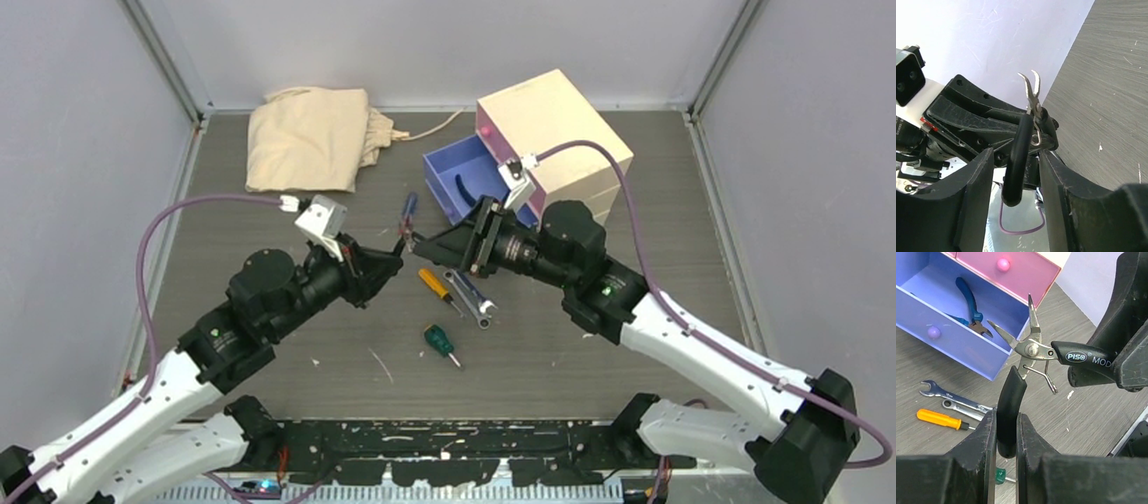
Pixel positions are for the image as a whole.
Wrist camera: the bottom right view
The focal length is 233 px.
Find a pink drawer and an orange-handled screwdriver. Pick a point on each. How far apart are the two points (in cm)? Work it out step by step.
Pink drawer: at (996, 269), depth ~ 35.3 cm
Orange-handled screwdriver: at (940, 418), depth ~ 38.7 cm
Difference in the image plane ~ 25.2 cm
Depth difference = 38.7 - 35.3 = 3.4 cm
Distance = sqrt(difference in the image plane**2 + depth difference**2) = sqrt(25.2**2 + 3.4**2) = 25.4 cm
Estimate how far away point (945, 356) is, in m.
0.467
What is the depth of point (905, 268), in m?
0.385
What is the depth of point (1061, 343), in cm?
12.7
